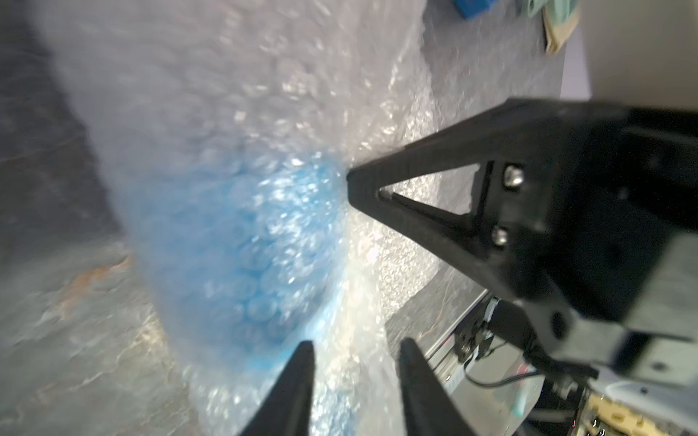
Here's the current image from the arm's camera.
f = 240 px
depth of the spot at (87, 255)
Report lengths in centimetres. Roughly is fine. 11 centimetres.
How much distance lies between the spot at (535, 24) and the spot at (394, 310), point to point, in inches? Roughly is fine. 16 inches.
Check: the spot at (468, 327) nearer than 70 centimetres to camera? Yes.
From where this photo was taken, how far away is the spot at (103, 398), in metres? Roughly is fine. 0.13 metres.
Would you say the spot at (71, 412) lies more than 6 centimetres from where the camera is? Yes.
